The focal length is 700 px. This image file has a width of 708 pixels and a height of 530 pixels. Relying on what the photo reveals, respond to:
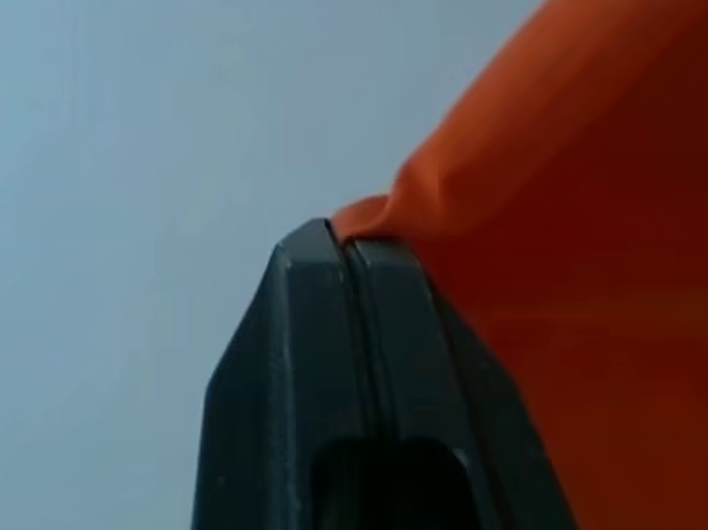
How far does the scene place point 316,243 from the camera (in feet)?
0.283

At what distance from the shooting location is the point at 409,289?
7.7 centimetres

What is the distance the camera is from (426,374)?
0.069m

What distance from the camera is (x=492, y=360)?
0.246 feet

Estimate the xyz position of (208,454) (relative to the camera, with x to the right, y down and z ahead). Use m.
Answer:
(-0.014, 0.018, 0.066)

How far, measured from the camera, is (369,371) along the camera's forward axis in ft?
0.226

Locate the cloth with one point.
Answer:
(625,243)

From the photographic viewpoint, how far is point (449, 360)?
0.071 meters

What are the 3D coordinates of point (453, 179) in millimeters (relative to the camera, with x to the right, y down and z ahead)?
(12, -10, 87)

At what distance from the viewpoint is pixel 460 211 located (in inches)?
3.46

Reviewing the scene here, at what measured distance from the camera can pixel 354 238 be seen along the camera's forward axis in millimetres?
89
